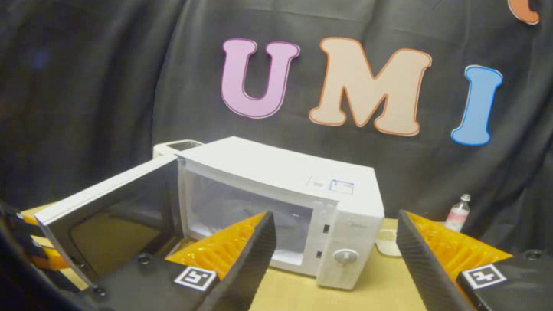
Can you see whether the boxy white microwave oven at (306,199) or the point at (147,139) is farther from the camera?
the point at (147,139)
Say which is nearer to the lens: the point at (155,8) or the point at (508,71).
the point at (508,71)
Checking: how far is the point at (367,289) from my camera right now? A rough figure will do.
roughly 18 in
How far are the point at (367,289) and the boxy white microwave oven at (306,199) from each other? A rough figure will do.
roughly 12 in
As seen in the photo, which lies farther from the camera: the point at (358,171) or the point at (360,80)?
the point at (360,80)
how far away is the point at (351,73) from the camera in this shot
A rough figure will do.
roughly 27 in
